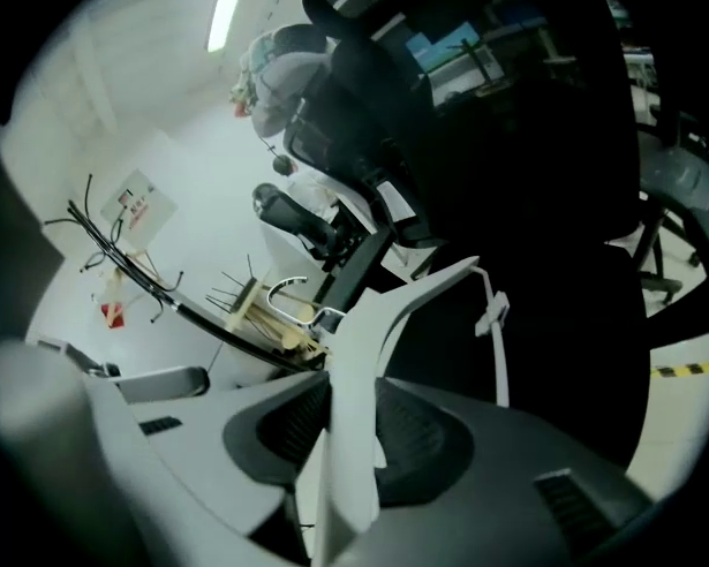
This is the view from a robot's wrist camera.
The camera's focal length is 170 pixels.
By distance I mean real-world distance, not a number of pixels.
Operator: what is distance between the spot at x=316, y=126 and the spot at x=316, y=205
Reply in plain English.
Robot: Around 0.9 metres, point to point.
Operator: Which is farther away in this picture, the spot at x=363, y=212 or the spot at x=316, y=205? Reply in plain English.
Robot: Looks like the spot at x=316, y=205.
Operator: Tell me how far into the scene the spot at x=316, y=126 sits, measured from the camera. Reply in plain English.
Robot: 0.5 metres, roughly.
